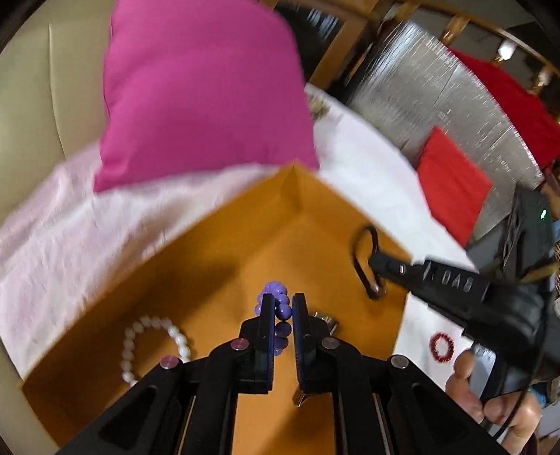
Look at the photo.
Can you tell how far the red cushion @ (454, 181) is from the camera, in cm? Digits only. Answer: 71.4
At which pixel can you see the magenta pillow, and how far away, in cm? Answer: (199, 85), 20.4 centimetres
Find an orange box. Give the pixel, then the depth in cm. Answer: (214, 254), 22.0 centimetres
